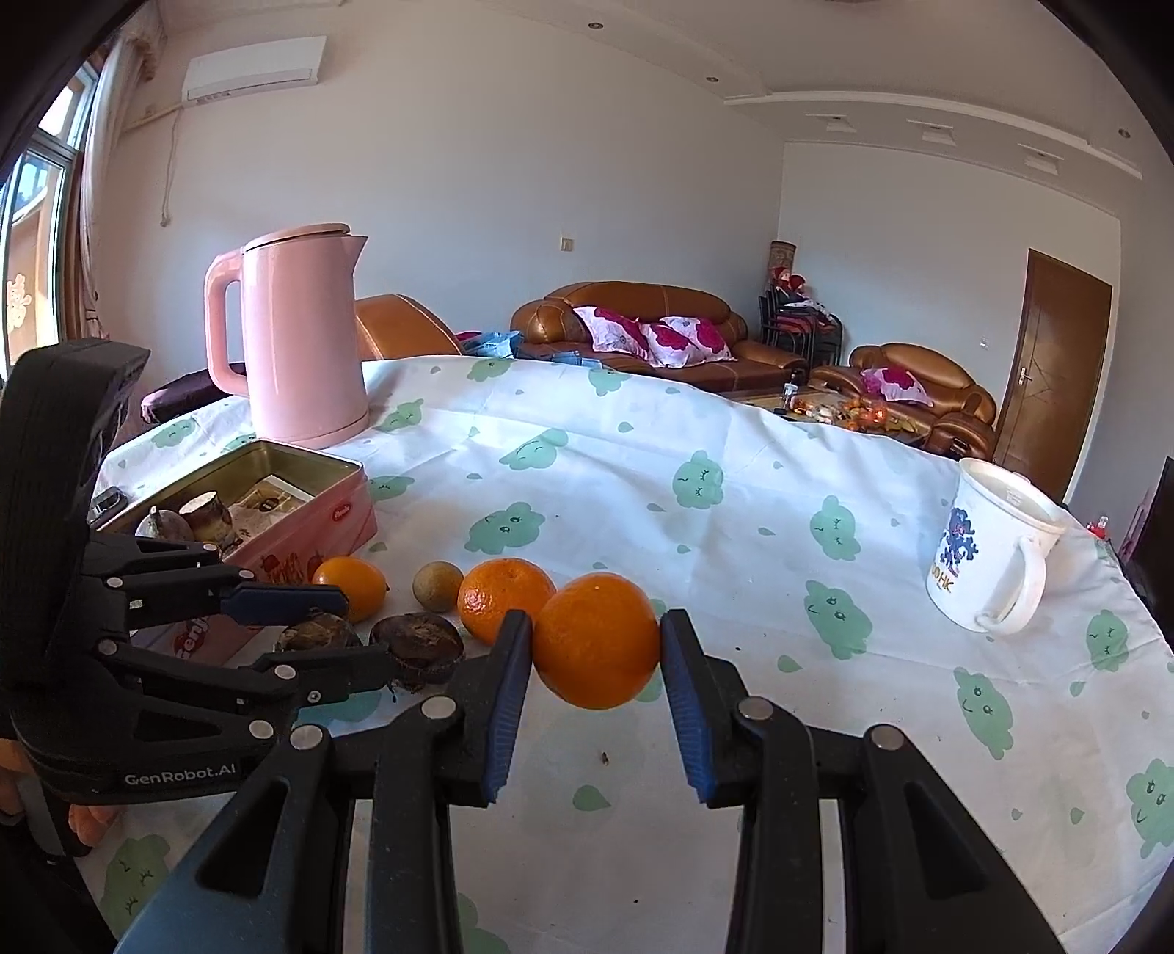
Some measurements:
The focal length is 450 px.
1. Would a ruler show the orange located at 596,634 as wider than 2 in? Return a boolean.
false
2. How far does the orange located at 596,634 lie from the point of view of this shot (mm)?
It's roughly 110 mm from the lens.
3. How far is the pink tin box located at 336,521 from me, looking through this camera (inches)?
That's 9.5 in.
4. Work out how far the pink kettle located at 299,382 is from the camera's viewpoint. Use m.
0.364 m, roughly.
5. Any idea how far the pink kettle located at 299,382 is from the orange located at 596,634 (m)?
Estimated: 0.414 m.
